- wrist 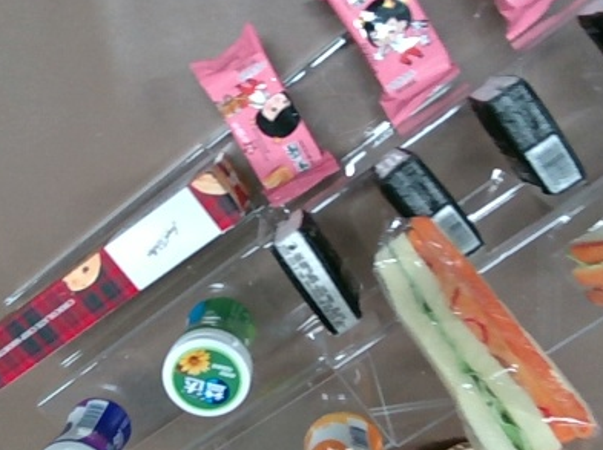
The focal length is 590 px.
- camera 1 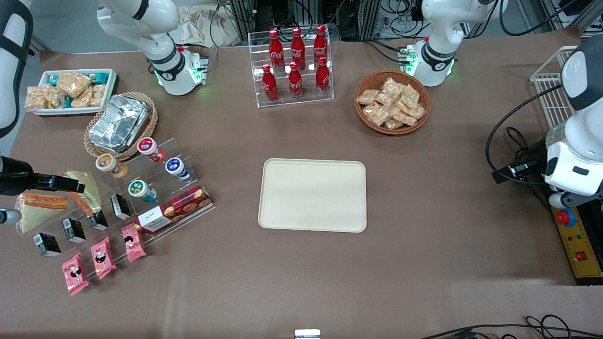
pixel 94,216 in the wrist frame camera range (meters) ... 0.512
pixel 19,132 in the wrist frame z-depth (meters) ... 0.497
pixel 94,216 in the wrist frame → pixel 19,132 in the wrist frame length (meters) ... 0.095
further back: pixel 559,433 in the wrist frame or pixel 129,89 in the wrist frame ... pixel 129,89 in the wrist frame
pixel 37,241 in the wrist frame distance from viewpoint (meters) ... 0.517
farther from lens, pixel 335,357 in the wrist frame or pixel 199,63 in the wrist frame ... pixel 335,357 in the wrist frame
